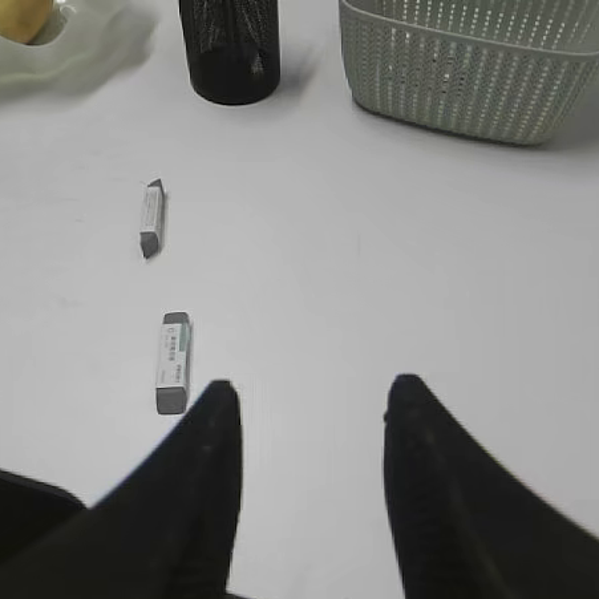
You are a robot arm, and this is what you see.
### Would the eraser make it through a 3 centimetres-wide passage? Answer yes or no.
Yes.

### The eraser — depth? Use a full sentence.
The eraser lies at roughly 36.1 centimetres from the camera.

